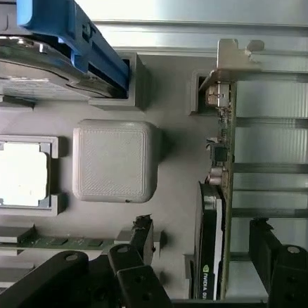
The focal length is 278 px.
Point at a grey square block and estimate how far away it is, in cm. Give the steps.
Pixel: (113, 160)
Endpoints: (73, 159), (157, 163)
Size in pixels = sqrt((157 - 73)**2 + (163 - 159)**2) = 84 px
Real size ~ 2.9 cm
Depth = focal length * real size / size in pixels = 278 * 2.9 / 84 = 9.6 cm
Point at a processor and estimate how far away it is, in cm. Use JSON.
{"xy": [20, 174], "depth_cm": 21.8}
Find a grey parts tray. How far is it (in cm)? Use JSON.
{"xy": [172, 181], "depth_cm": 23.7}
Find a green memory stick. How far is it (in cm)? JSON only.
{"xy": [61, 240], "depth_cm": 22.5}
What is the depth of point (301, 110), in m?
0.24
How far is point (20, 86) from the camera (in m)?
0.15
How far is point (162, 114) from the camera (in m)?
0.23
